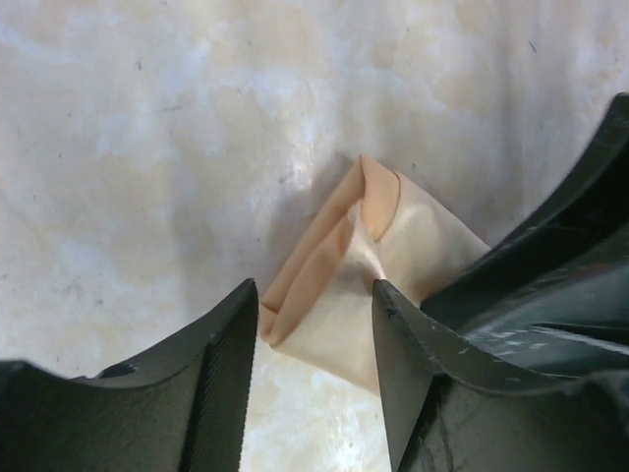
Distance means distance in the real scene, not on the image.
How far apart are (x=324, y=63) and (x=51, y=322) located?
5.27 inches

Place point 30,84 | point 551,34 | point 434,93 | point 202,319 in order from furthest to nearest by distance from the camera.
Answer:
point 551,34 → point 434,93 → point 30,84 → point 202,319

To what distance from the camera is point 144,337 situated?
15.4 centimetres

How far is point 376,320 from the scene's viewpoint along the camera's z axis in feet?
0.437

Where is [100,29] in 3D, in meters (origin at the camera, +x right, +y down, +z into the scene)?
(-0.067, -0.064, 0.131)

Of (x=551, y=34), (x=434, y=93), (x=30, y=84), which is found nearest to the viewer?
(x=30, y=84)

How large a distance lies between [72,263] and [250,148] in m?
0.072

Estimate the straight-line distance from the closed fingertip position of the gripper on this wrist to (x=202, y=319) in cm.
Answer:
5.2

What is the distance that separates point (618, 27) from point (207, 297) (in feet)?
0.842

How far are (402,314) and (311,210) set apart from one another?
0.246ft

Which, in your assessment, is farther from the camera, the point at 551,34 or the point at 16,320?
the point at 551,34

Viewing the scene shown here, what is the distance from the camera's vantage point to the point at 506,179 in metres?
0.214

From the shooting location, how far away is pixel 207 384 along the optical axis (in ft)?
0.258

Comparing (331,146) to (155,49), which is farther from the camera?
(331,146)

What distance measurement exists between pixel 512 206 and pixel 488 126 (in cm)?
4.5

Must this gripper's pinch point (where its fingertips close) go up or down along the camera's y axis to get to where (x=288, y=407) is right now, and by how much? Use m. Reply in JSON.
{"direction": "down", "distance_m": 0.056}

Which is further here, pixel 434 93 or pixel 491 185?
pixel 491 185

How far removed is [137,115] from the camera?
0.459 feet

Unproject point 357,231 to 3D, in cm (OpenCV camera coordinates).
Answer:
(1.5, -0.2, 15.0)

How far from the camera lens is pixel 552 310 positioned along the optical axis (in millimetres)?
141

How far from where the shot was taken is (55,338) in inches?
5.58

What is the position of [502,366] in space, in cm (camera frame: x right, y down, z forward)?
(3.4, 2.3, 7.6)

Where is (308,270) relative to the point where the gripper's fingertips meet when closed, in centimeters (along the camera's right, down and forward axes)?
(-0.3, -0.7, 0.5)

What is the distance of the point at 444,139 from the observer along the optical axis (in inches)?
7.62

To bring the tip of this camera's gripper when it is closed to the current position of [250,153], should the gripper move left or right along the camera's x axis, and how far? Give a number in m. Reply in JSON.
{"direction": "left", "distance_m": 0.024}

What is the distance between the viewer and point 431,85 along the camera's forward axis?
0.608ft
